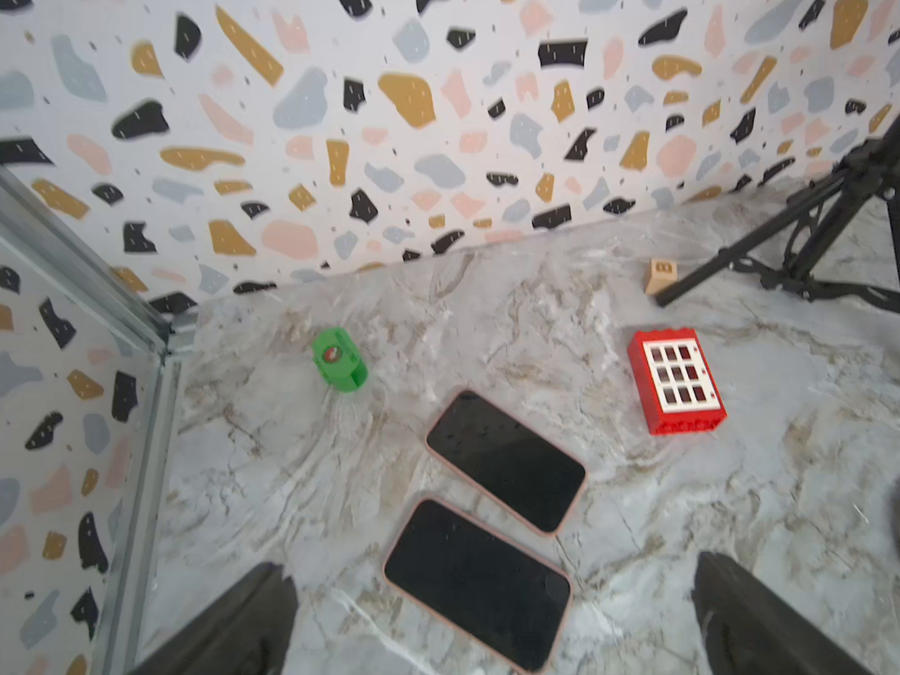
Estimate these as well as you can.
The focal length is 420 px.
If objects were handed over in order from the top of the image to the bottom, which of the wooden cube at [664, 271] or the white grid would be handed over last? Answer in JSON.
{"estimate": "the white grid"}
If this photo were printed on thin paper, held up to a light and viewed from the back, on which side would the white grid be: left or right? Answer in JSON.
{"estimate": "left"}
